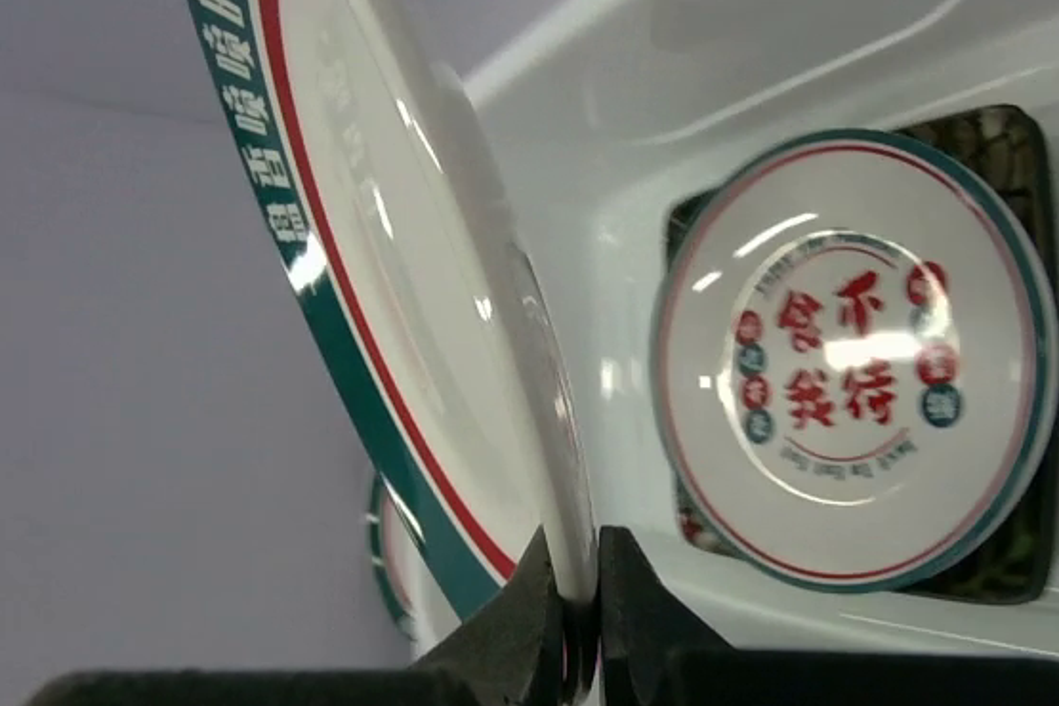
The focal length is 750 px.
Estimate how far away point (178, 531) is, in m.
0.718
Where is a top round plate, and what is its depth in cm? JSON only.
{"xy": [855, 321], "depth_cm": 31.0}
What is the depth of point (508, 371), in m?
0.110
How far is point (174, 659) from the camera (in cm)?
72.0
